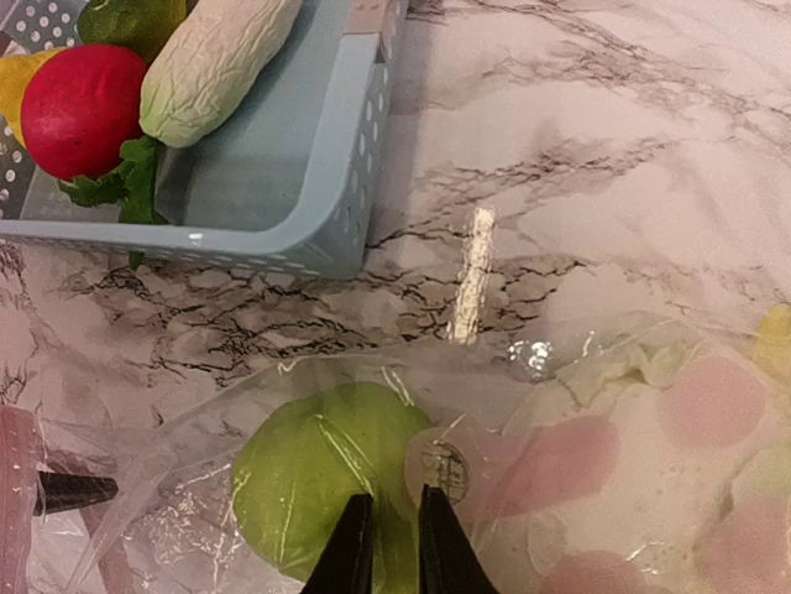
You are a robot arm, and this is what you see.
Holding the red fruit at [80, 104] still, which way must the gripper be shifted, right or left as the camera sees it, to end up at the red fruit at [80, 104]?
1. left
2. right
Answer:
1.
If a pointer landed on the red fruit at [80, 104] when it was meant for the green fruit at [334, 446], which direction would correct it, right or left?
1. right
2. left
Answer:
1.
